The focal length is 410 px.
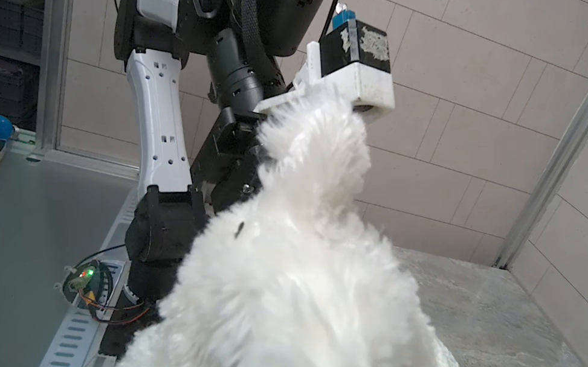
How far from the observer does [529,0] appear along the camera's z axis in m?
0.739

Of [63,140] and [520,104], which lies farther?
[520,104]

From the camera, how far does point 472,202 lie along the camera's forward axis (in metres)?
0.925

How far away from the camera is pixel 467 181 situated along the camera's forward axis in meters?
0.899

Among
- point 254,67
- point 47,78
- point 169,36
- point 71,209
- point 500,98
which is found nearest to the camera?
point 254,67

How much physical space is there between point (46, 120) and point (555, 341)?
39.85 inches

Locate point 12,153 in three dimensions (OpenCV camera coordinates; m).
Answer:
(-0.487, -0.054, 0.731)

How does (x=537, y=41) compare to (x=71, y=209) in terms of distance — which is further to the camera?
(x=537, y=41)

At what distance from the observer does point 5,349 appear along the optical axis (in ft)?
1.481

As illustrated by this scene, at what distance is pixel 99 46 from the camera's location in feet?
2.336

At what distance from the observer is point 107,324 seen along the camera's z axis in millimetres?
502

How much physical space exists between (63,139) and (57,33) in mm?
186

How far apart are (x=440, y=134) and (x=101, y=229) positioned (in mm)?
656

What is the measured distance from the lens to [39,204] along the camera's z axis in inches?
25.43

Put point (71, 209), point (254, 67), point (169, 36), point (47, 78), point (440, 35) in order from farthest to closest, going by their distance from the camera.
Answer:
point (440, 35), point (47, 78), point (71, 209), point (169, 36), point (254, 67)

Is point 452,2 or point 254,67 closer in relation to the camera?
point 254,67

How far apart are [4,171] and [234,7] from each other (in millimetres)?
565

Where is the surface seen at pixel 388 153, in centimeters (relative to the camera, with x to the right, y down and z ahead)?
(20.3, -6.1, 85.6)

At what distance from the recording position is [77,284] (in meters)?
0.500

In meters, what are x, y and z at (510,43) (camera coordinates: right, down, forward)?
(0.432, -0.261, 0.773)

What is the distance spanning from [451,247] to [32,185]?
2.827ft

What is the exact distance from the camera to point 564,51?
0.784 metres

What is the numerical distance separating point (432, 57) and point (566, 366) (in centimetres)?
57.3
